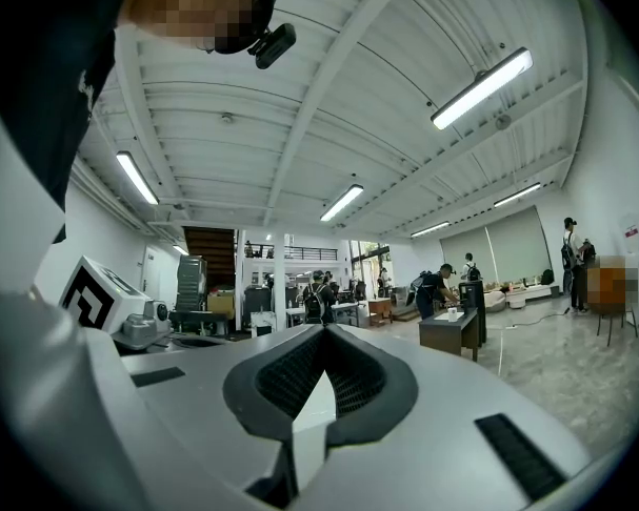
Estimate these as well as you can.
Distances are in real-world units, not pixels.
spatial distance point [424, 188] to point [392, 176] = 0.9 metres
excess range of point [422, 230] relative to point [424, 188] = 1.5 metres
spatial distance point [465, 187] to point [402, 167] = 1.8 metres
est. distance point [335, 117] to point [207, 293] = 4.5 metres
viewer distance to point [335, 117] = 1.4 metres
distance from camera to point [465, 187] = 2.4 metres
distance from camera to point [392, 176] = 2.4 metres
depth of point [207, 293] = 3.6 metres
